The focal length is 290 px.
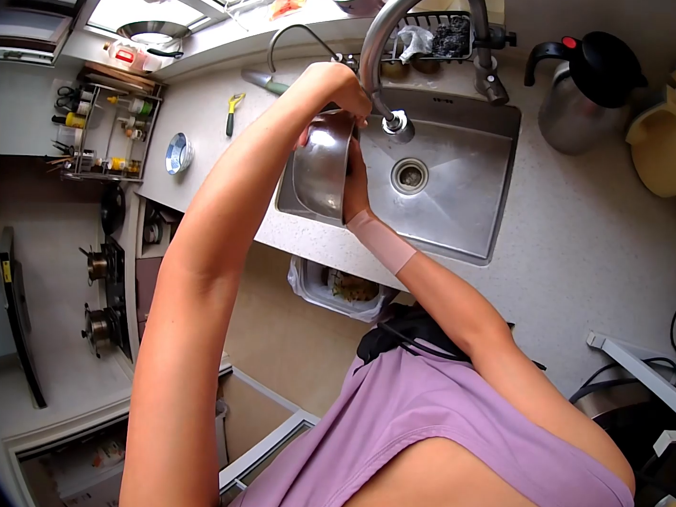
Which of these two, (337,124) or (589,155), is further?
(589,155)

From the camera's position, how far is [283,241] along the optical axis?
746 millimetres

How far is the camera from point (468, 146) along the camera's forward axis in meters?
0.759

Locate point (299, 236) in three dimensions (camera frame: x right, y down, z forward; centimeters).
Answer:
(-9.5, -4.1, 72.3)

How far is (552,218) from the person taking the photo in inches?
18.05

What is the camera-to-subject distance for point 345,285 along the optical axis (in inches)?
34.57

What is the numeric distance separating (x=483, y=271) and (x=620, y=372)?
42.6cm

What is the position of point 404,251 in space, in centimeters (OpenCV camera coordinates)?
(8.6, -0.3, 37.4)

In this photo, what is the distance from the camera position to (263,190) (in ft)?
0.711

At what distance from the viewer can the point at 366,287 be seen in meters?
0.886

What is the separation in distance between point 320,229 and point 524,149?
1.619 ft

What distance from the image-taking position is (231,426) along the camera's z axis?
2232 millimetres

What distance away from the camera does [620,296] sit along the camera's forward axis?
15.12 inches

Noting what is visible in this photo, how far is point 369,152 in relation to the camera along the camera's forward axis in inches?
34.87

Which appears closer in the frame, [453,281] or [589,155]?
[453,281]

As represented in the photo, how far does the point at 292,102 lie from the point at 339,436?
12.12 inches

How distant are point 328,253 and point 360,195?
0.308 m

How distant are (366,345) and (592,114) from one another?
0.562 metres

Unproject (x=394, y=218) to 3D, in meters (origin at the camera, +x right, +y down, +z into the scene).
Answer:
(0.167, -0.105, 0.856)

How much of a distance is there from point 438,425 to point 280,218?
24.71 inches
